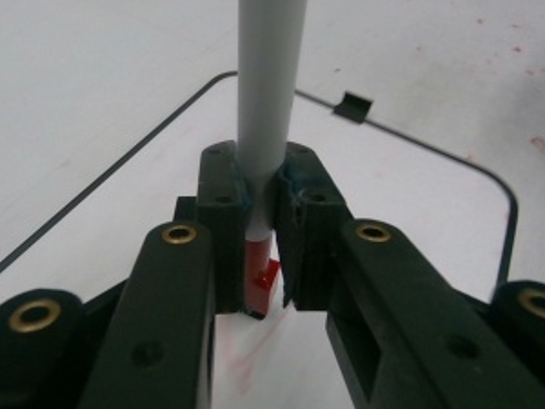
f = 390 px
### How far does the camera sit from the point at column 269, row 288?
~11.3 centimeters

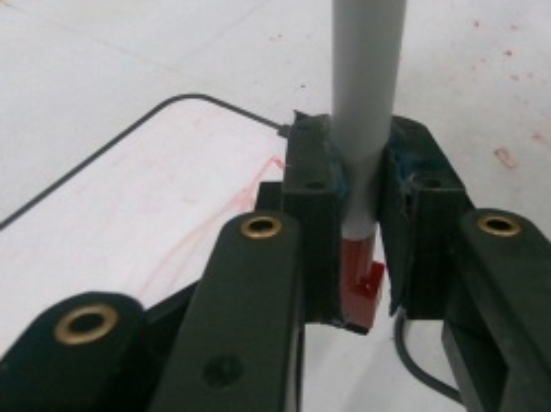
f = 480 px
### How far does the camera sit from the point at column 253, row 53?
~29.6 centimeters

